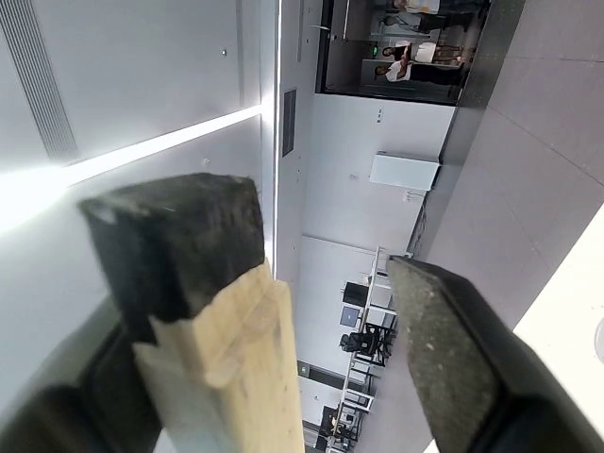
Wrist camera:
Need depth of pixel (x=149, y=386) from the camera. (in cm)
6.6
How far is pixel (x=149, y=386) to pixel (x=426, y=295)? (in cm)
7.0
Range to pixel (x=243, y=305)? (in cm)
7.2
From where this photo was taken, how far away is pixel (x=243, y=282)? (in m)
0.071
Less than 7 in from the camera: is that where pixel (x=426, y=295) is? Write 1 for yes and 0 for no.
1
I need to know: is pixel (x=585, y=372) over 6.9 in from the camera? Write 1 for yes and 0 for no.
1
